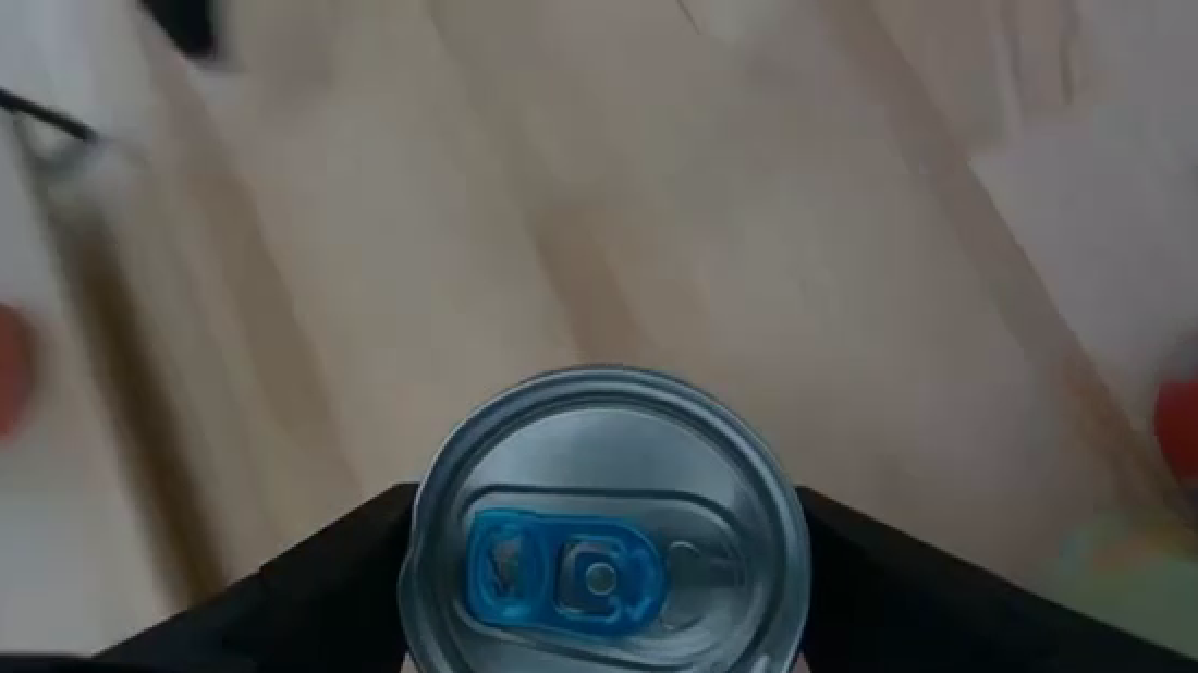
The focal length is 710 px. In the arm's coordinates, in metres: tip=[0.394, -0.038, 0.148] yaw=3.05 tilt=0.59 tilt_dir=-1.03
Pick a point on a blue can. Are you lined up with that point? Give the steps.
Blue can: pixel (602, 571)
Spot straight below the gripper: (605, 521)
Offset right in the image ≈ 0.006 m
Offset up in the image ≈ -0.004 m
Image right, in the arm's axes = (cos(yaw), sin(yaw)) = (cos(3.05), sin(3.05)) = (-0.996, 0.091)
Image up, in the arm's axes = (-sin(yaw), cos(yaw)) = (-0.091, -0.996)
Move = offset right * image right + offset up * image up = 0.006 * (-0.996, 0.091) + (-0.004) * (-0.091, -0.996) = (-0.006, 0.005) m
Target = tip + move = (0.394, -0.038) + (-0.006, 0.005) = (0.388, -0.033) m
Distance to move = sqrt((-0.006)^2 + 0.005^2) = 0.008 m
Lined up (within 0.02 m)? 0.008 < 0.02, so yes
